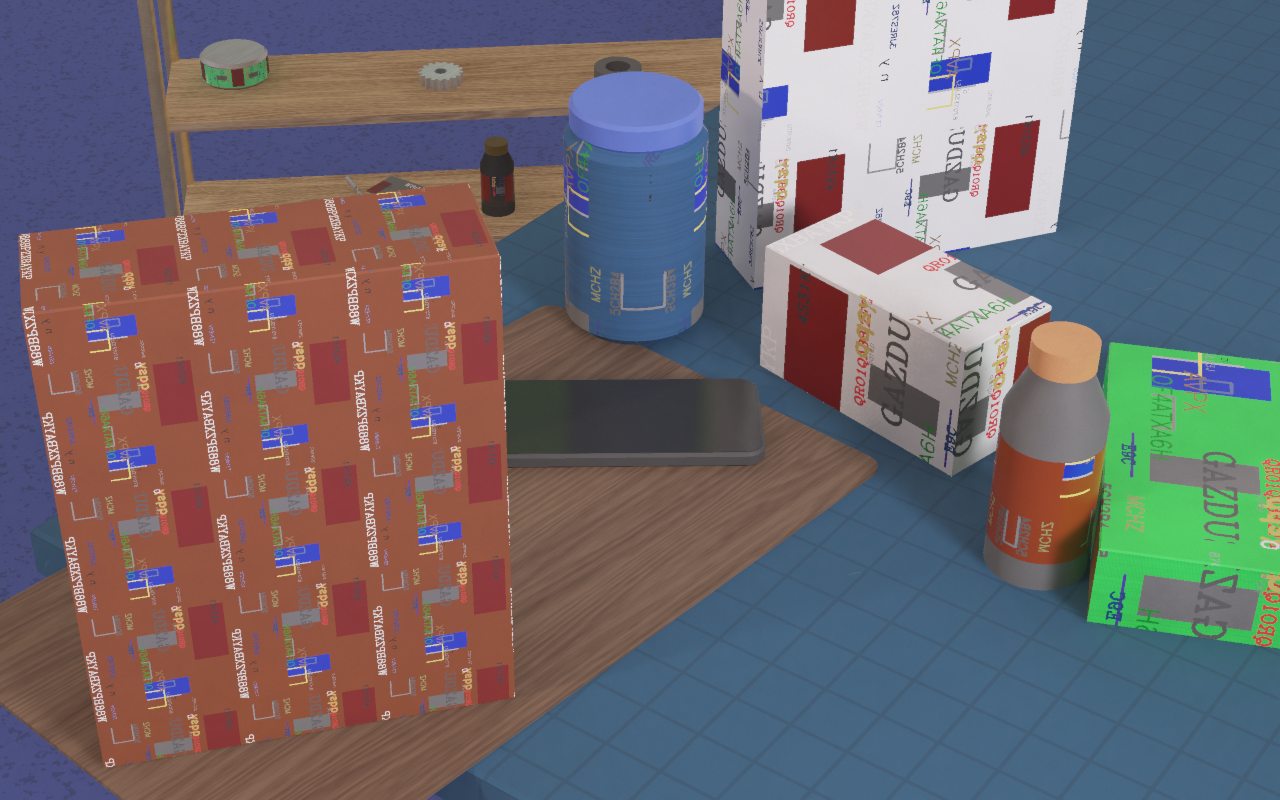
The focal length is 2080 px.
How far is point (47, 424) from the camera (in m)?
0.746
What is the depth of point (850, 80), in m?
1.112
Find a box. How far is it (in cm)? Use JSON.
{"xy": [277, 464], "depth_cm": 78.1}
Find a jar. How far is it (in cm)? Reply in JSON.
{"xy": [635, 207], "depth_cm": 105.8}
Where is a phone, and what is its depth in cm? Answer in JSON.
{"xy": [633, 423], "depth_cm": 103.4}
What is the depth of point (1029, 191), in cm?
119.8
